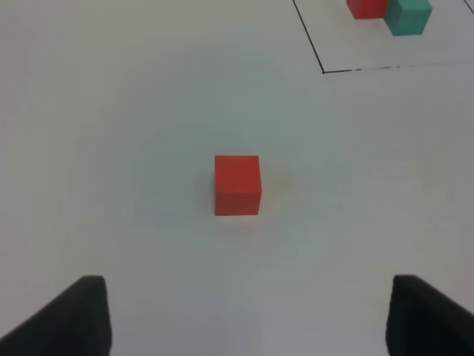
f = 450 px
which one closer to camera, the rectangle or the red cube? -> The red cube.
How wide must the gripper open to fit around the red cube? Round it. -> Approximately 4cm.
